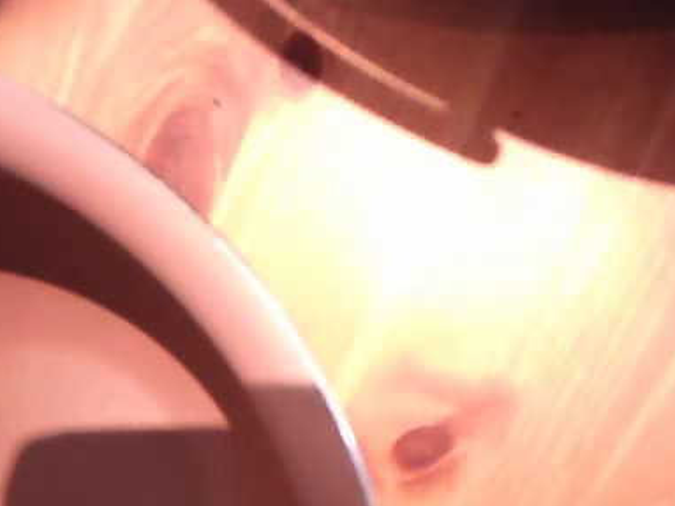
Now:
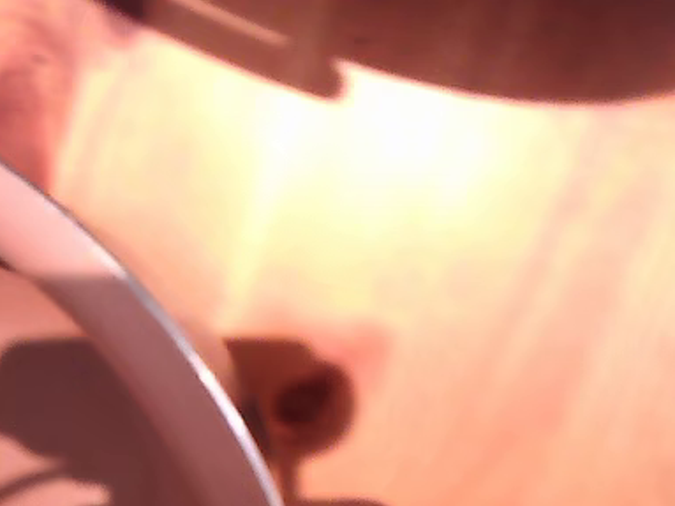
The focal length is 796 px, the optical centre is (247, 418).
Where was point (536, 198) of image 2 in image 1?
[672, 276]
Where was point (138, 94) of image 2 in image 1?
[302, 142]
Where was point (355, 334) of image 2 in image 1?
[481, 387]
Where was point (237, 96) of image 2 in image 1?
[394, 153]
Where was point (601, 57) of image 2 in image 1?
out of view
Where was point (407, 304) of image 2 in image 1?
[536, 364]
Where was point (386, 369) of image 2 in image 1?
[509, 425]
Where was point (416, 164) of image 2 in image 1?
[558, 232]
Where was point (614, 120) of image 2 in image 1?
out of view
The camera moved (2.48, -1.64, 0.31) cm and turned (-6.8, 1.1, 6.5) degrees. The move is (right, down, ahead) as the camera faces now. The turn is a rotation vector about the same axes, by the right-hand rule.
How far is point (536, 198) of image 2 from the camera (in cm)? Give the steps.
In image 1: (672, 276)
Lens distortion: small
Corrected for the turn = (672, 276) rotated by (6.8, -1.1, -6.5) degrees = (641, 130)
Parallax in x = 641 - 536 = 105 px
Pixels from centre = 641 - 247 = 394 px
Depth = (focal length * move right - pixels from centre * move ahead) / parallax = (796 * 2.48 - 394 * 0.31) / 105 = (1974.08 - 122.14) / 105 = 1851.94 / 105 = 17.6 cm
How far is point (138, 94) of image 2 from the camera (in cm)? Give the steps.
In image 1: (302, 142)
Lens distortion: small
Corrected for the turn = (302, 142) rotated by (6.8, -1.1, -6.5) degrees = (250, 28)
Parallax in x = 250 - 138 = 112 px
Pixels from centre = 250 - 247 = 3 px
Depth = (focal length * move right - pixels from centre * move ahead) / parallax = (796 * 2.48 - 3 * 0.31) / 112 = (1974.08 - 0.93) / 112 = 1973.15 / 112 = 17.6 cm
